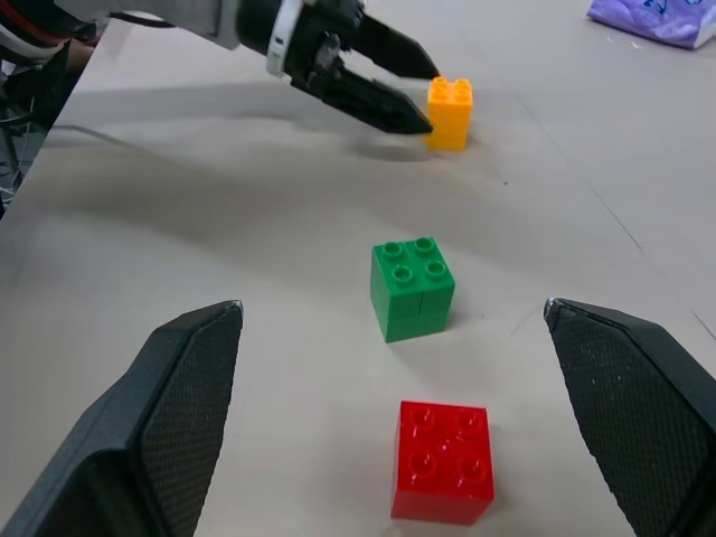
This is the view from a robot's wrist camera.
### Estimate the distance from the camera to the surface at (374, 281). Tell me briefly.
I'd say 0.22 m.

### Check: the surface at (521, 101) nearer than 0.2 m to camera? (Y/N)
N.

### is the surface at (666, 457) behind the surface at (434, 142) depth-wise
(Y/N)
N.

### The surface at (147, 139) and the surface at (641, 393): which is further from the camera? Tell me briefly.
The surface at (147, 139), it's more distant.

